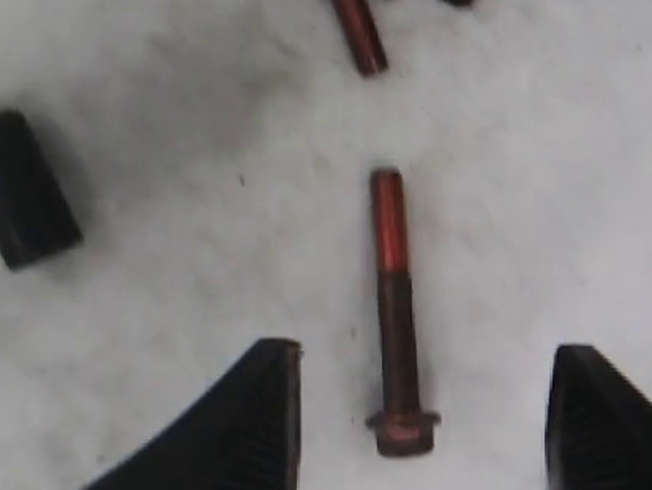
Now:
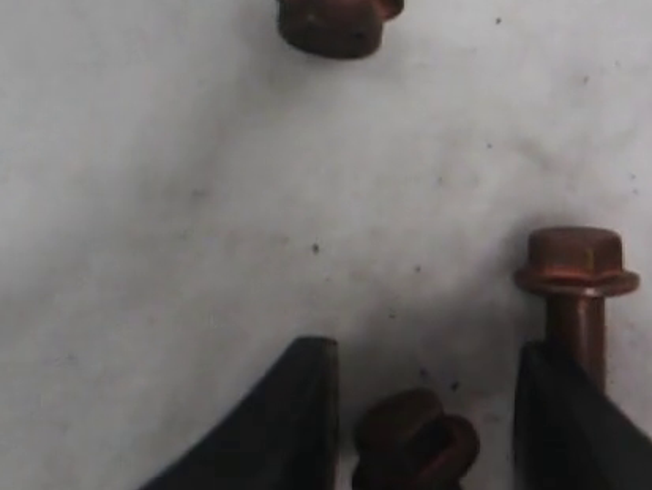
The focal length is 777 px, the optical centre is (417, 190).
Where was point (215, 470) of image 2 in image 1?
on the gripper
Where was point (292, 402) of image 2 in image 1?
on the gripper
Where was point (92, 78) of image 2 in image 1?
out of view
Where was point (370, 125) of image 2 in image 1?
out of view
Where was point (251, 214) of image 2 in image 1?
out of view
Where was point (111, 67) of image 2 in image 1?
out of view
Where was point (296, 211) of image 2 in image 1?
out of view
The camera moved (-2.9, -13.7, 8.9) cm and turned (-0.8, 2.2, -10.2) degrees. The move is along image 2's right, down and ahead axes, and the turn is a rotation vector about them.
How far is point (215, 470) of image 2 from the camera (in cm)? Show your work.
Match in image 1: it moves with the camera, so can't triangulate
Depth by eye ≈ 7.9 cm
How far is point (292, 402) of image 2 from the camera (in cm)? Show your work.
Match in image 1: it moves with the camera, so can't triangulate
Depth by eye ≈ 9.4 cm
